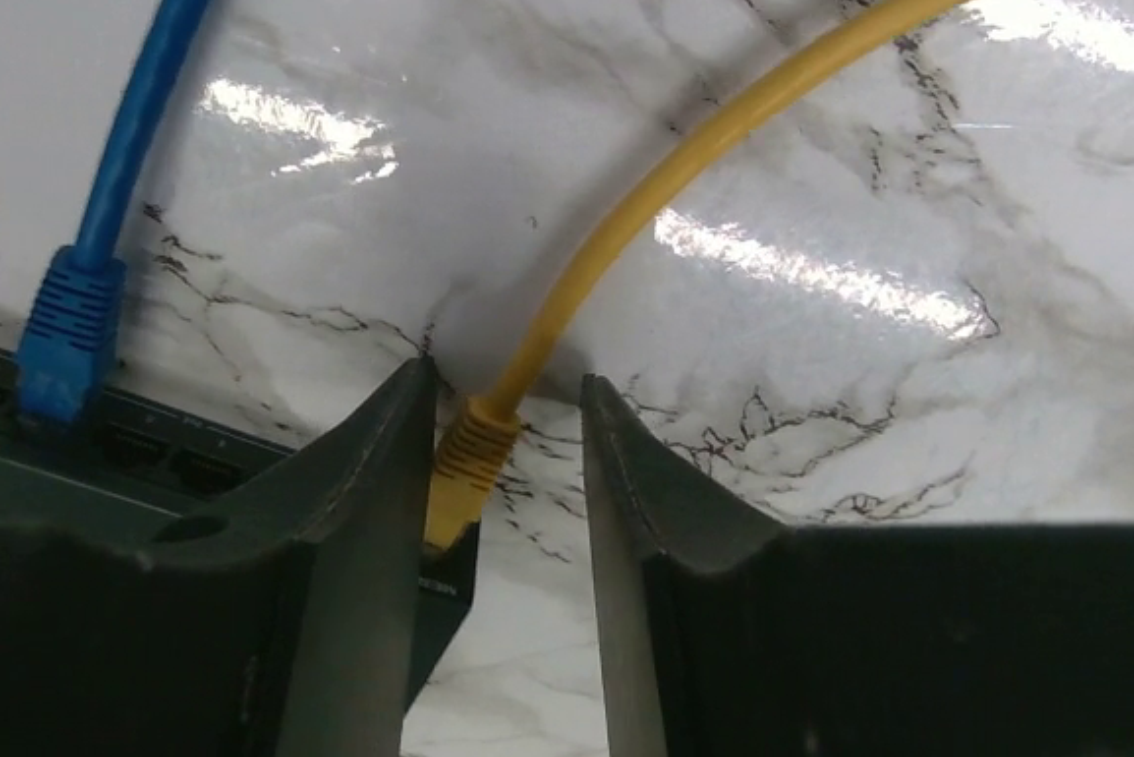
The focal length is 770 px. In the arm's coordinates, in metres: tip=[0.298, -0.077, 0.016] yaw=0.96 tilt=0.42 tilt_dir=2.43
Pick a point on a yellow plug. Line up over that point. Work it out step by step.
Yellow plug: at (476, 445)
Spot straight below the gripper: (516, 393)
Offset right in the image: about -0.009 m
Offset up in the image: about -0.009 m
Image right, in the arm's axes = (cos(yaw), sin(yaw)) = (cos(0.96), sin(0.96)) = (0.574, 0.819)
Image up, in the arm's axes = (-sin(yaw), cos(yaw)) = (-0.819, 0.574)
Move = offset right * image right + offset up * image up = -0.009 * (0.574, 0.819) + (-0.009) * (-0.819, 0.574) = (0.002, -0.013) m
Goal = tip + move = (0.298, -0.077) + (0.002, -0.013) = (0.300, -0.090) m
Distance to move = sqrt(0.002^2 + (-0.013)^2) = 0.013 m
Lined up to begin with (within 0.02 m)? 0.013 < 0.02, so yes
